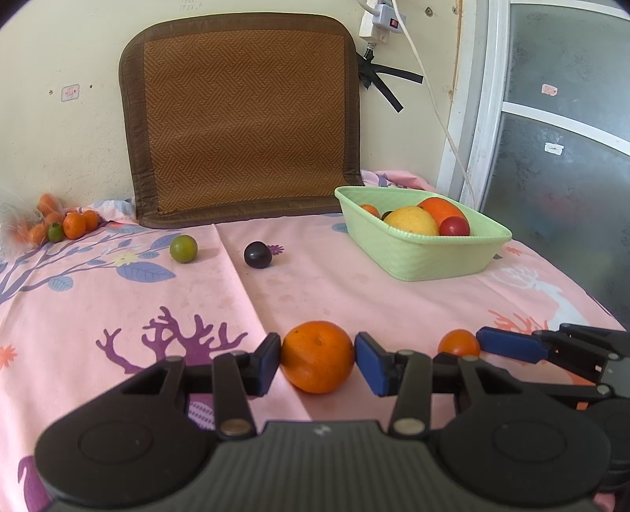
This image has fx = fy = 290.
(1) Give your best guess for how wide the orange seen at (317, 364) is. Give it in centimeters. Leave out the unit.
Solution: 3.6
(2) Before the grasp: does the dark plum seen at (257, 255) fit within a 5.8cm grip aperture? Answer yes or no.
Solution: Yes.
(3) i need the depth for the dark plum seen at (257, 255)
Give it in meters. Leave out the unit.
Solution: 0.255
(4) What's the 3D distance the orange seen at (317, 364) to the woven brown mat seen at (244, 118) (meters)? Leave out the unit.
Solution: 0.390
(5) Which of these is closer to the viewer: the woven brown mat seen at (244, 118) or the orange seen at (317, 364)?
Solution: orange
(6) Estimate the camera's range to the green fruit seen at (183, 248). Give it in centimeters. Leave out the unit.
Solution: 24.9
